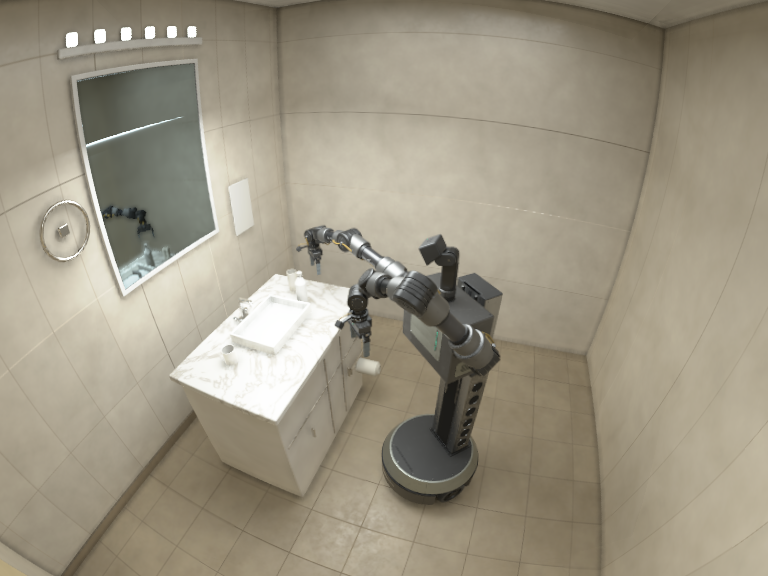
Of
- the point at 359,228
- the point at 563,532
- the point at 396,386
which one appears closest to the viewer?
the point at 563,532

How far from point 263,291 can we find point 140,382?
38.26 inches

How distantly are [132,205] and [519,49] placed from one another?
8.107 feet

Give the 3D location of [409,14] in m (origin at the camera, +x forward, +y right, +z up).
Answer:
(1.997, 0.172, 1.845)

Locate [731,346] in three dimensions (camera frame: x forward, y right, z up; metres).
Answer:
(0.948, 1.334, -0.225)

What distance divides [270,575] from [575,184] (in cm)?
304.0

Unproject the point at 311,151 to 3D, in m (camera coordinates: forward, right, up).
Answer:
(2.759, -0.580, 1.091)

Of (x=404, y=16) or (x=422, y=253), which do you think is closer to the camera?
(x=422, y=253)

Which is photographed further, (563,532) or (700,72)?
(563,532)

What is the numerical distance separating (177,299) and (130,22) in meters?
1.64

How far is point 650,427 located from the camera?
4.787 feet

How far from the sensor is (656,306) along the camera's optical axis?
170.4 cm

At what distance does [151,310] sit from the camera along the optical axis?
183.9 cm

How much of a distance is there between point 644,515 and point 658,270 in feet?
4.45

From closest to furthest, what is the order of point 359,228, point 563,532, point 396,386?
point 563,532 → point 396,386 → point 359,228

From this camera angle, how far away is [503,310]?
2.94m

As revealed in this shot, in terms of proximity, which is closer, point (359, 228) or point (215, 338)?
point (215, 338)

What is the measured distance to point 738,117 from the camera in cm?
90.6

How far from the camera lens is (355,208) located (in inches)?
114.34

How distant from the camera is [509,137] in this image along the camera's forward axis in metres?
2.25

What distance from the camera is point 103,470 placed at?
1.49 meters

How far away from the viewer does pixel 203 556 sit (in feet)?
4.79

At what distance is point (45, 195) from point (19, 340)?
645 millimetres
